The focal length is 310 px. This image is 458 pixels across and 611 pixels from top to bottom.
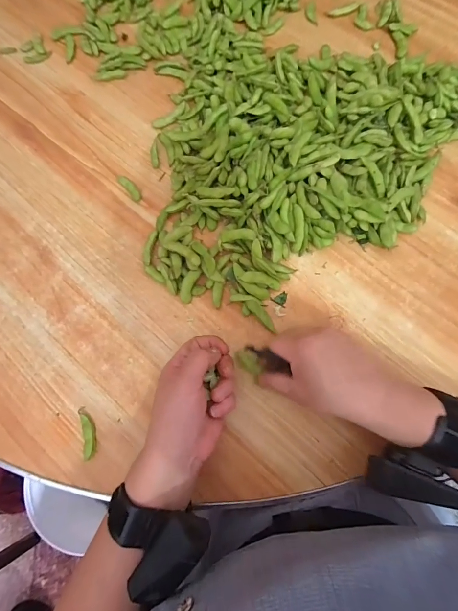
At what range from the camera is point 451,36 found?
49.0 centimetres

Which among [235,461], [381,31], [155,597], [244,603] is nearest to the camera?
[244,603]

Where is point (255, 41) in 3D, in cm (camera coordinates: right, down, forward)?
(4.1, -41.1, 48.7)

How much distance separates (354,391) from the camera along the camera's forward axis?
265mm

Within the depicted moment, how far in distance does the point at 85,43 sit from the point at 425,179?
1.852ft

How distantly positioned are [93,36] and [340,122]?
1.399 ft

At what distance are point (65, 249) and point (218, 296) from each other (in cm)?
21.3

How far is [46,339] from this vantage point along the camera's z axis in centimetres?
37.6

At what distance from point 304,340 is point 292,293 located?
0.353 feet

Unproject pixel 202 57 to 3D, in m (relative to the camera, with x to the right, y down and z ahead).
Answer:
(-0.041, -0.383, 0.481)

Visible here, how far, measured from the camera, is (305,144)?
1.281 feet

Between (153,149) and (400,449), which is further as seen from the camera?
(153,149)

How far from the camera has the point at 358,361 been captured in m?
0.28

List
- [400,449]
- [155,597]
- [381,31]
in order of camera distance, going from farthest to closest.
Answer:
[381,31]
[400,449]
[155,597]

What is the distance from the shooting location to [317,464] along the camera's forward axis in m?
0.32

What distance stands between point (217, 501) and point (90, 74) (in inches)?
24.73

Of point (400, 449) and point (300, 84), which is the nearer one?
point (400, 449)

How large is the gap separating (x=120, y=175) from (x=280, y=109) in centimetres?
23.5

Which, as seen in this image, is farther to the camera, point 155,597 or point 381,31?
point 381,31

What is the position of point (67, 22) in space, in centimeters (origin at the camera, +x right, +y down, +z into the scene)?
(-27.8, -48.7, 53.8)

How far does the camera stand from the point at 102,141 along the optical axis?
1.500ft

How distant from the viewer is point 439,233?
0.39 m

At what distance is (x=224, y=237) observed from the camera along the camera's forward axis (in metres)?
0.37
